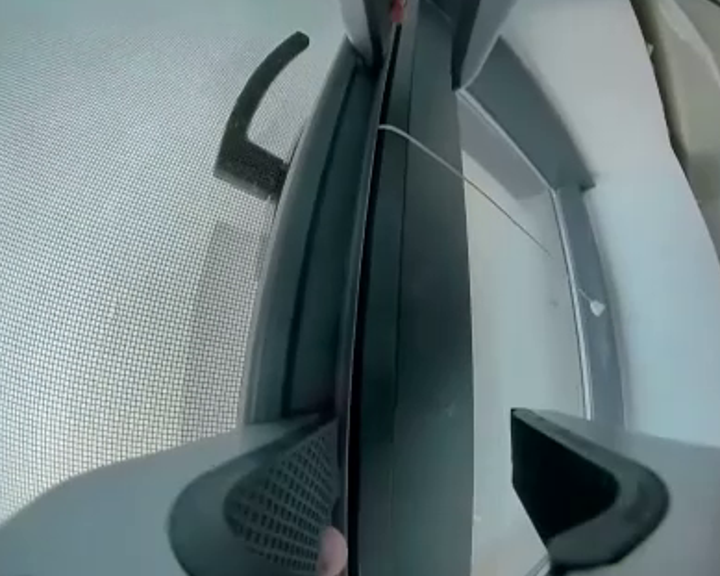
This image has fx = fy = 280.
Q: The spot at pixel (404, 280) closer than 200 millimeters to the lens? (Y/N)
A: Y
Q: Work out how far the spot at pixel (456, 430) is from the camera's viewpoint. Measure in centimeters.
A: 11.8 centimeters
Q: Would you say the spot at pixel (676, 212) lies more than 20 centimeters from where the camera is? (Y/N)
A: Y
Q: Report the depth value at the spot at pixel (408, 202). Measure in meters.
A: 0.126 meters
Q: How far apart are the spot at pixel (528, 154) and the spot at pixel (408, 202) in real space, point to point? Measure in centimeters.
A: 69.6 centimeters
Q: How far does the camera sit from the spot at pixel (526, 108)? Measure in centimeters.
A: 47.9 centimeters
